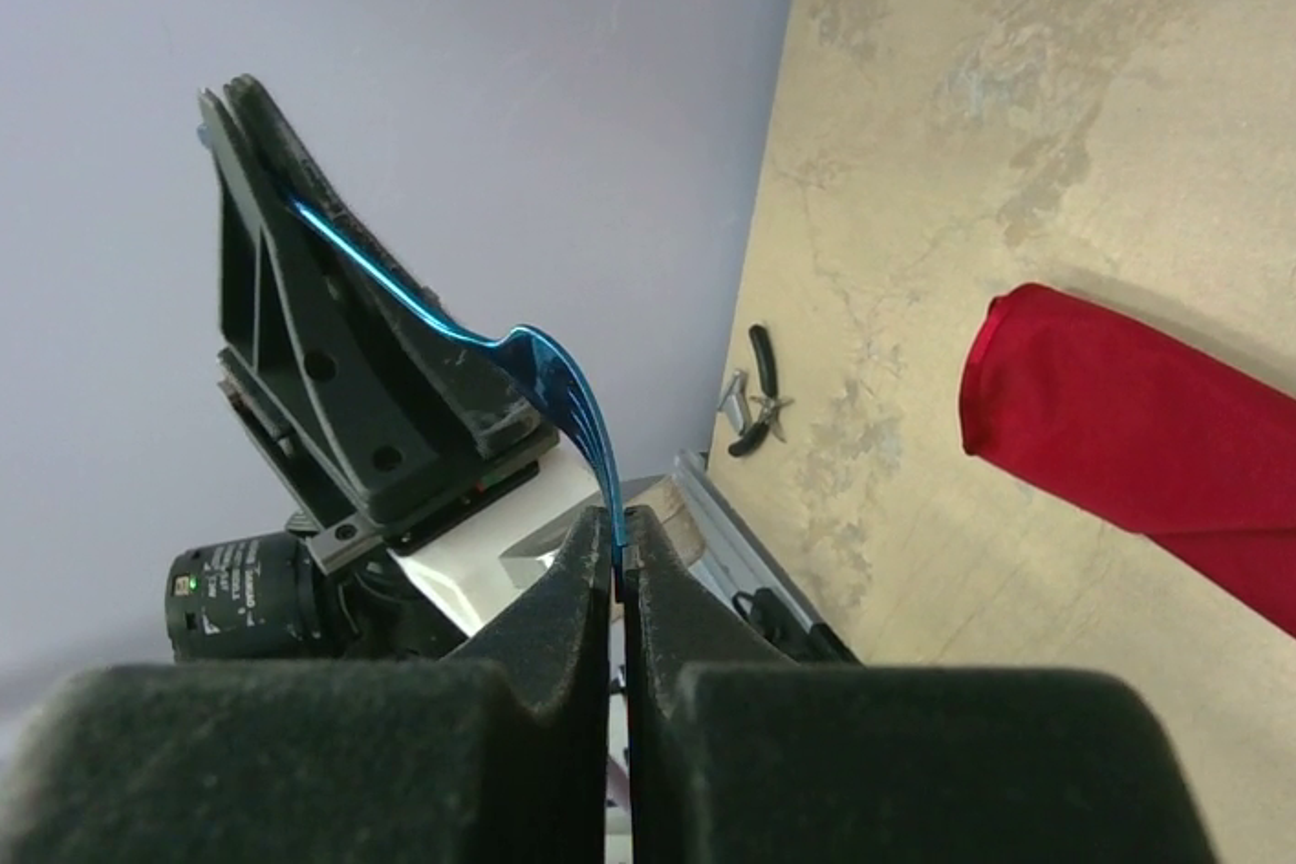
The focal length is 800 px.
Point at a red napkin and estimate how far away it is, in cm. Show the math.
Location: (1110, 414)
Opposite edges: (1162, 545), (1258, 383)
Size in pixels = √((1258 - 1162)² + (545 - 383)²) = 188 px
Actual size ≈ 7.4 cm
Distance = focal length · actual size / size in pixels = 800 · 7.4 / 188 = 31.5 cm
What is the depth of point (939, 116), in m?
0.447
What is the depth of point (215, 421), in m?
0.650
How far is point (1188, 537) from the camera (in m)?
0.305
